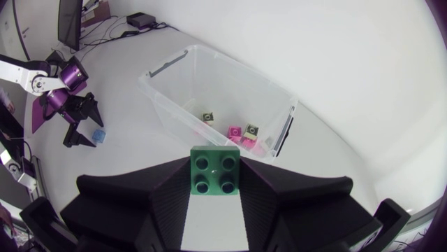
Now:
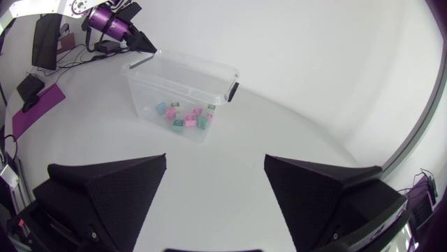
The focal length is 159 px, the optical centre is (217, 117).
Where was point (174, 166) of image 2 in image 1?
[195, 199]
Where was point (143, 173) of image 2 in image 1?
on the gripper
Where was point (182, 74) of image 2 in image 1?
[222, 82]
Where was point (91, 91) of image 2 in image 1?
[115, 80]
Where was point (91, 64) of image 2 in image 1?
[120, 41]
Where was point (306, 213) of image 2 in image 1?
on the gripper
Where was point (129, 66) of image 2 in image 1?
[149, 74]
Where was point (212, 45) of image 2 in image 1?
[264, 38]
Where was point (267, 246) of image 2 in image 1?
out of view
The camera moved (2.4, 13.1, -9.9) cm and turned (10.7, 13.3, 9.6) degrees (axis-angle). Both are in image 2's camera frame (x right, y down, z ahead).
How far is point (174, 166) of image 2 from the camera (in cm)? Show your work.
In image 1: (195, 199)
Lens distortion: too large to triangulate
Depth ≈ 36.5 cm
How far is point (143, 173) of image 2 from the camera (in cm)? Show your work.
In image 1: it moves with the camera, so can't triangulate
Depth ≈ 7.2 cm
